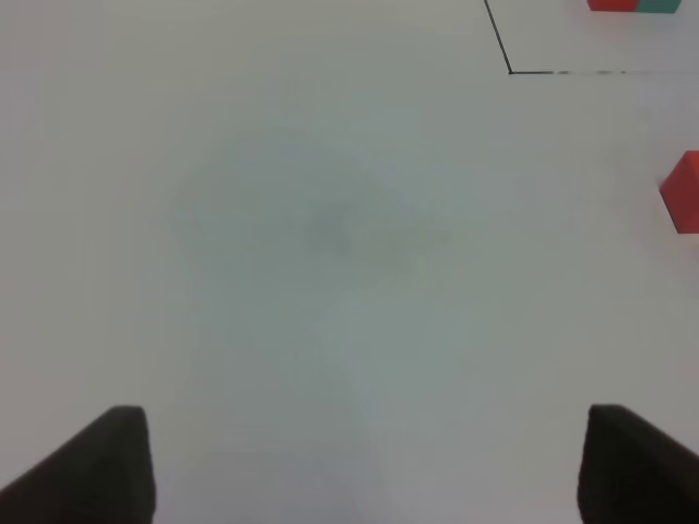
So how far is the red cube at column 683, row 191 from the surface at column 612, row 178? The distance from the red cube at column 683, row 191 to the surface at column 612, row 178 is 46 mm.
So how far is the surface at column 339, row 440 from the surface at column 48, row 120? The distance from the surface at column 339, row 440 to the surface at column 48, row 120 is 303 mm.
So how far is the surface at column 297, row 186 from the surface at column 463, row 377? The distance from the surface at column 297, row 186 to the surface at column 463, row 377 is 168 mm.
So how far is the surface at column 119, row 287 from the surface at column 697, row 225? The distance from the surface at column 119, row 287 to the surface at column 697, row 225 is 366 mm.
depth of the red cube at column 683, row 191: By my estimate, the red cube at column 683, row 191 is 440 mm from the camera.
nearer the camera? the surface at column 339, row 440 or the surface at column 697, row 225 In the depth comparison of the surface at column 339, row 440 and the surface at column 697, row 225, the closer one is the surface at column 339, row 440.
